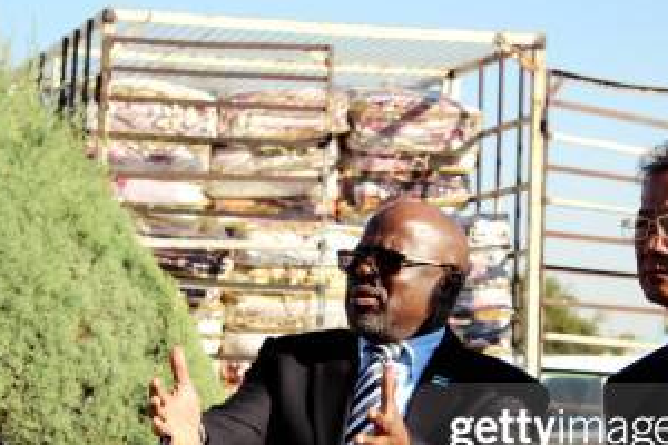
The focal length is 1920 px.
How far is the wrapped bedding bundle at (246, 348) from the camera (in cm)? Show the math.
Edges: (223, 333), (274, 335)
Real size ≈ 31.6 cm
Apparent size = √((274 - 223)² + (335 - 333)²) = 51 px
Depth = focal length · real size / apparent size = 1920 · 31.6 / 51 = 1189.6 cm
